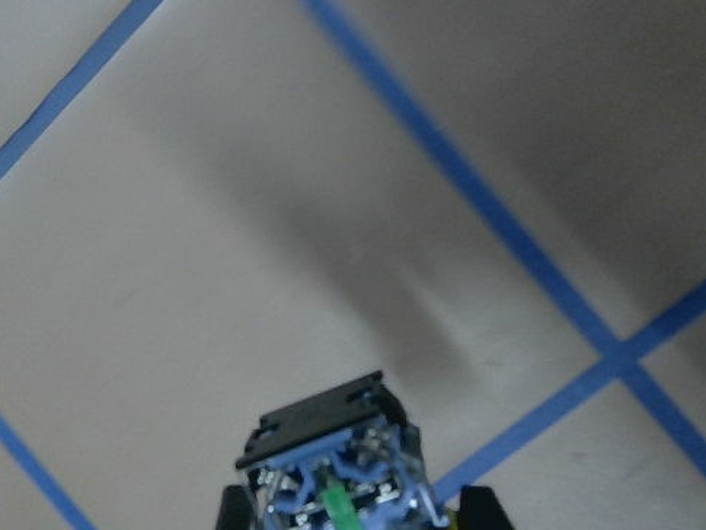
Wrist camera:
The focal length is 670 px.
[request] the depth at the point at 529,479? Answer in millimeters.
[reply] Approximately 283 millimeters.
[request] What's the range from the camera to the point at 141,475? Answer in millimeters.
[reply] The depth is 307 millimeters.
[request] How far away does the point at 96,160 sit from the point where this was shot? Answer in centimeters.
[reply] The point at 96,160 sits about 29 centimeters away.
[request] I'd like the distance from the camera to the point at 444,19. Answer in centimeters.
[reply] Roughly 26 centimeters from the viewpoint.
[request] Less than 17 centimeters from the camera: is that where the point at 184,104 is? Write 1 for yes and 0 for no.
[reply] 0
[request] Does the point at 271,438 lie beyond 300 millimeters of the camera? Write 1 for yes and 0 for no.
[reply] 0
